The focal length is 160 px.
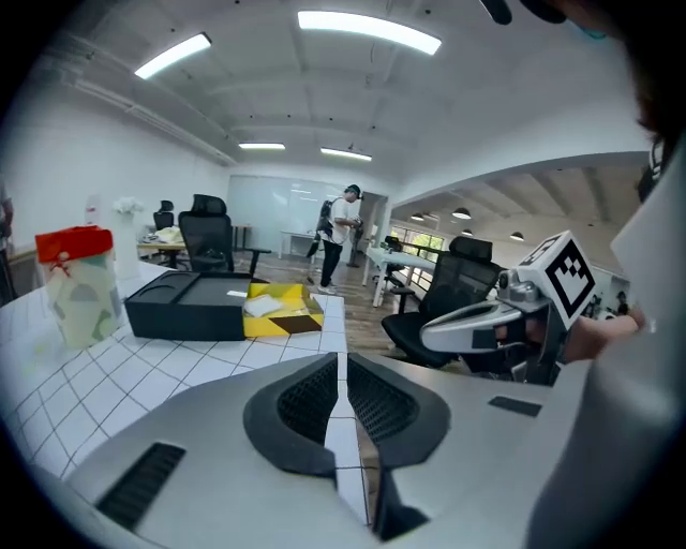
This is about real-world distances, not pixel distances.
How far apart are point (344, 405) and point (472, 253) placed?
1312 mm

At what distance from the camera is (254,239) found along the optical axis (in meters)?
4.492

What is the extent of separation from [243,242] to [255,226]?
59.9cm

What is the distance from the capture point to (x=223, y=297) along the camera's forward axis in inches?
12.06

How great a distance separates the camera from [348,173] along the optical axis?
170.67 inches

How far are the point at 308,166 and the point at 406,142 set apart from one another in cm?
284.1

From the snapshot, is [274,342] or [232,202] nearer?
[274,342]

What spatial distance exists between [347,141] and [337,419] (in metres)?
5.195

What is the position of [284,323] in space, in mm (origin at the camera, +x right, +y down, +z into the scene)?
(-127, 106, 325)

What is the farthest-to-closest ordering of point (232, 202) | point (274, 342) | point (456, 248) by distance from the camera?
point (232, 202)
point (456, 248)
point (274, 342)

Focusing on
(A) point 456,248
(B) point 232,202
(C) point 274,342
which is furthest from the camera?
(B) point 232,202

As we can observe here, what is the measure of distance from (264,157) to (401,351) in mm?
5867

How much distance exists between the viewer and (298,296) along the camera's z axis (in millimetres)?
522

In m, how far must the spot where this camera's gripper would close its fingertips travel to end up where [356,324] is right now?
1.794

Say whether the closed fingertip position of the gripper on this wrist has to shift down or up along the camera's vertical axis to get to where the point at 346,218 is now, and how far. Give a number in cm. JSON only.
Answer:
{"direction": "up", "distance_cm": 81.2}

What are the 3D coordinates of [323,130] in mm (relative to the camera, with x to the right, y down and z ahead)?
(-549, -3675, 3332)

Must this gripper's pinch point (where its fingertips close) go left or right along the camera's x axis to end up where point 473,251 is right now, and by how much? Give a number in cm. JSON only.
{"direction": "right", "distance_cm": 95.8}

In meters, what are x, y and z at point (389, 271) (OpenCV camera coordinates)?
(0.993, -0.040, 3.501)

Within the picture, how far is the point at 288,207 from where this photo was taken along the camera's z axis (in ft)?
14.578

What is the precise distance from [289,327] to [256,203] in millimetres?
5237

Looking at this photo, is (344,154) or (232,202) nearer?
(344,154)

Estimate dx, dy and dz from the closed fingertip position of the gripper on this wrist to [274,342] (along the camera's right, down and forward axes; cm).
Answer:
(-15.2, 9.0, 19.6)

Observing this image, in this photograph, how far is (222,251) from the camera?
120.3cm

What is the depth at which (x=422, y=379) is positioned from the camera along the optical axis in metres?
0.063

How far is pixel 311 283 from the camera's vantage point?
285.2cm

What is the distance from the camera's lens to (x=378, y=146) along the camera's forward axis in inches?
147.31
